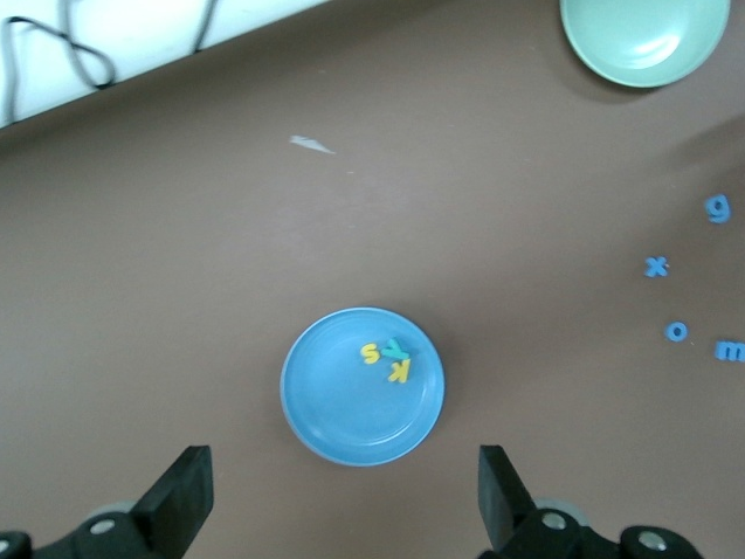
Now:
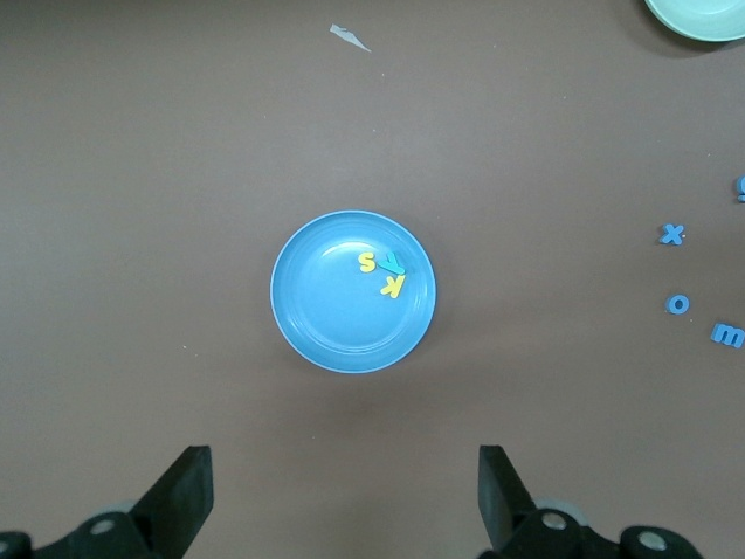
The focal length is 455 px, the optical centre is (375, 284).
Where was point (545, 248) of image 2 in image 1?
[538, 304]
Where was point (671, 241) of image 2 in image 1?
[657, 273]
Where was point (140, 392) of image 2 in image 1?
hidden
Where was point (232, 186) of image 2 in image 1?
[226, 305]
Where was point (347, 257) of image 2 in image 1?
[351, 352]
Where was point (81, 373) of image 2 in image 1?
hidden
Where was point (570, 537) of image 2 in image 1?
on the gripper
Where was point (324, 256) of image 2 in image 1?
[328, 355]
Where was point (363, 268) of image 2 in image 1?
[367, 360]
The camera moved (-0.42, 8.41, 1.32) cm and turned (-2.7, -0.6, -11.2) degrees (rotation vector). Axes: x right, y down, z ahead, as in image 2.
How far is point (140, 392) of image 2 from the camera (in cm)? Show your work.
In image 1: hidden, so can't triangulate
Depth ≈ 58.2 cm
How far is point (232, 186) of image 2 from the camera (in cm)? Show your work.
In image 1: (226, 305)
Lens distortion: small
Without the rotation = (226, 305) rotated by (2.7, 0.6, 11.2) degrees = (232, 255)
Disparity in y = 255 − 186 = 69 px
Pixels from centre = 255 − 284 = -29 px
Depth = (focal length × move down − pixels from centre × move ahead) ÷ disparity = (455 × 8.41 − (-29) × 1.32) ÷ 69 = (3826.55 − (-38.28)) ÷ 69 = 3864.83 ÷ 69 = 56.0 cm
